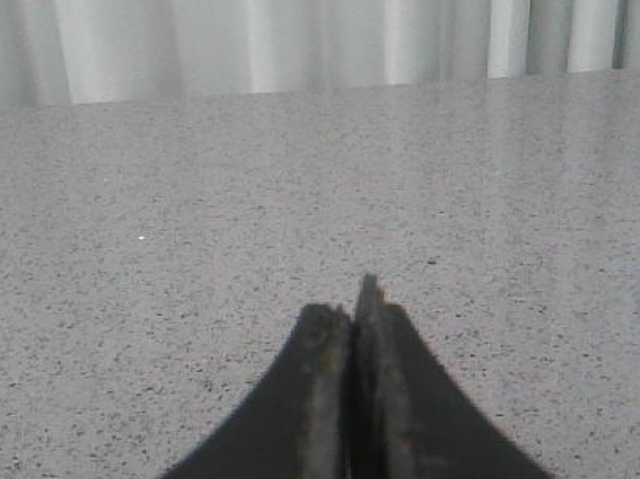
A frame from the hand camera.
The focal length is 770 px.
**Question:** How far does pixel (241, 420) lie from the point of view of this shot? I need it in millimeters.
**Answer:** 85

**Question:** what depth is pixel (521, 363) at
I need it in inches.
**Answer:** 14.8

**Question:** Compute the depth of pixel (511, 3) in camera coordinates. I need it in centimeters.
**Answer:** 72.5

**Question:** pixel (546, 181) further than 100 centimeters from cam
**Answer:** Nope.

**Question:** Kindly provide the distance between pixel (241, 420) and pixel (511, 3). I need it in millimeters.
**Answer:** 712

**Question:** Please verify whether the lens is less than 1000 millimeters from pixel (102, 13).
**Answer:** Yep.

